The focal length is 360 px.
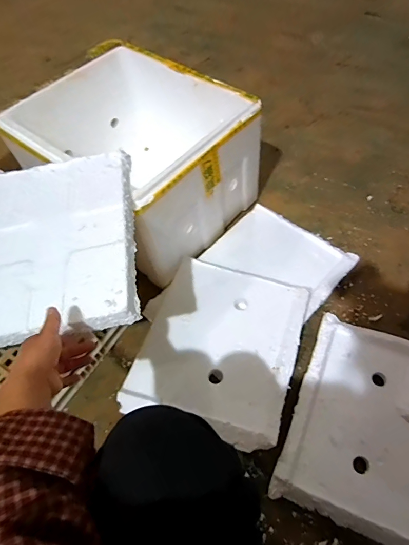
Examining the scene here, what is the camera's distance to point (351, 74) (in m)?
1.445

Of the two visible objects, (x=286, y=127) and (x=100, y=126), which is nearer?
(x=100, y=126)

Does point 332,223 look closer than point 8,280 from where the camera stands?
No

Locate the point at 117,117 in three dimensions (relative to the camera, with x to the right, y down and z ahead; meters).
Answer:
(-0.247, -0.449, 1.081)

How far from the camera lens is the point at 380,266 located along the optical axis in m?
0.896

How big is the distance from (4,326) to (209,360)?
0.371 metres

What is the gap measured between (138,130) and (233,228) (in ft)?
1.479

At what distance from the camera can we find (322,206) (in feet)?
3.374

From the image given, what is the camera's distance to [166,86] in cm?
111.1

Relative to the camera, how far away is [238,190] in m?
0.950

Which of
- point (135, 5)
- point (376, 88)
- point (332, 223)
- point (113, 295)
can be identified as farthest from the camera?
point (135, 5)

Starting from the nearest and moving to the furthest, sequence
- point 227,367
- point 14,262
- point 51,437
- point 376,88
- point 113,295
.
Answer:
point 51,437
point 113,295
point 14,262
point 227,367
point 376,88

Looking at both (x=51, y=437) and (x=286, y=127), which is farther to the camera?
(x=286, y=127)

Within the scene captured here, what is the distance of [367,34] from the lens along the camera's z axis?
1.614 metres

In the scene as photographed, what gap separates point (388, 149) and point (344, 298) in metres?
0.626

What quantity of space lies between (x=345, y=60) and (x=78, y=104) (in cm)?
111.8

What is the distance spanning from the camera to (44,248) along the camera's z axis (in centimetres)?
62.7

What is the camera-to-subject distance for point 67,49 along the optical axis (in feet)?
5.371

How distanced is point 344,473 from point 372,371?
0.688ft

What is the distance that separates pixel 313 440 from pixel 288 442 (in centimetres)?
4.6

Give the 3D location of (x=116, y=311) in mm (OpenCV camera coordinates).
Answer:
(-127, 58, 547)

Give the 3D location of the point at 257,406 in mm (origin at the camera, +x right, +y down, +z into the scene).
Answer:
(103, 255, 682)

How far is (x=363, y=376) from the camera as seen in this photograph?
2.395 ft
